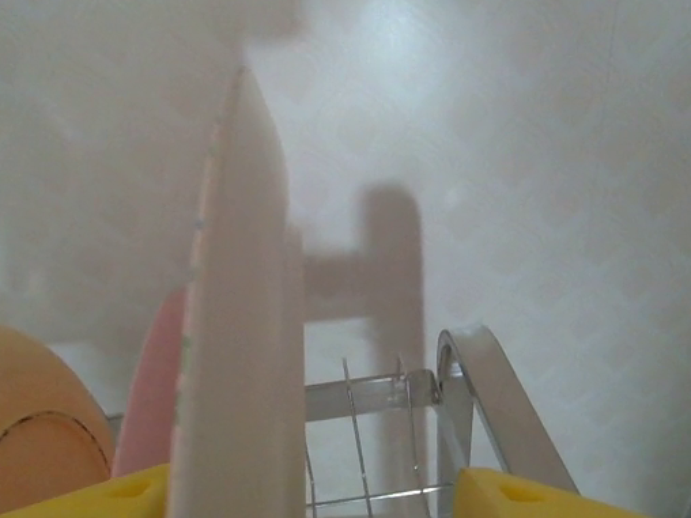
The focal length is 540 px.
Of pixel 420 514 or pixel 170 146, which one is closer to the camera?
pixel 170 146

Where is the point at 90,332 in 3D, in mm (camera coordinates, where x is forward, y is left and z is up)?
(399, 196, -56)

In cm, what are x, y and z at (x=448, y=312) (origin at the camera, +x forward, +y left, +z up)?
(40.3, -7.6, -4.0)

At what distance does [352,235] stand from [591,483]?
0.37 m

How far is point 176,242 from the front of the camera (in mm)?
359

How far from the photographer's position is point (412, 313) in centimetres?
40.2

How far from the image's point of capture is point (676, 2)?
0.971 ft

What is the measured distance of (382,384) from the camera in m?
0.32

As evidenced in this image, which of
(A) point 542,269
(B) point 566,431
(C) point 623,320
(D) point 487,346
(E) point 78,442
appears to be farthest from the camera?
(B) point 566,431

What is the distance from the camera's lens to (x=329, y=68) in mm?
303

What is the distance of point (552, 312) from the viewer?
0.41 meters

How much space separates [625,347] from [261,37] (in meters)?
0.36

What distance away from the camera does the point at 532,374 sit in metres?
0.44

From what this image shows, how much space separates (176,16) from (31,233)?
0.581 ft

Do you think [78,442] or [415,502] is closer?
[78,442]

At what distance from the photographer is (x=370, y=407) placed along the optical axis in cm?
32.1

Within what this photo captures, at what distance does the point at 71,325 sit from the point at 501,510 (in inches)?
15.63

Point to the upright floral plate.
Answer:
[240, 363]
